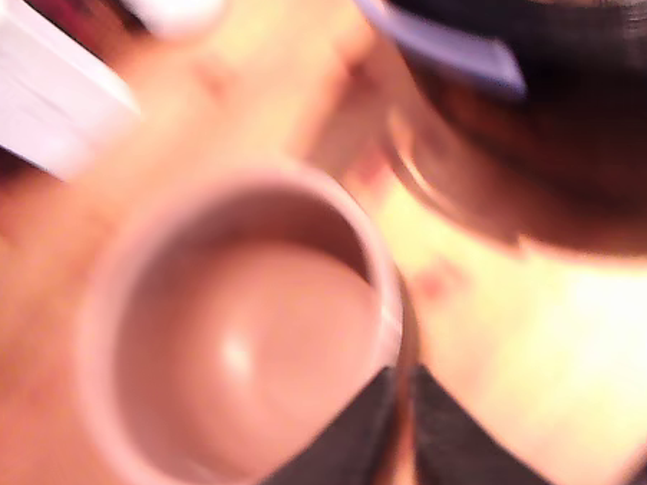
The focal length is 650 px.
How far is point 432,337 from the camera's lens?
38.4 cm

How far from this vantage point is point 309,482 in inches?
3.44

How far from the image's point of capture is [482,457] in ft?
0.300

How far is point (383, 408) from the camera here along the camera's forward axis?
0.111m

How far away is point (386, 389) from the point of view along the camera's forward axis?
11.9cm
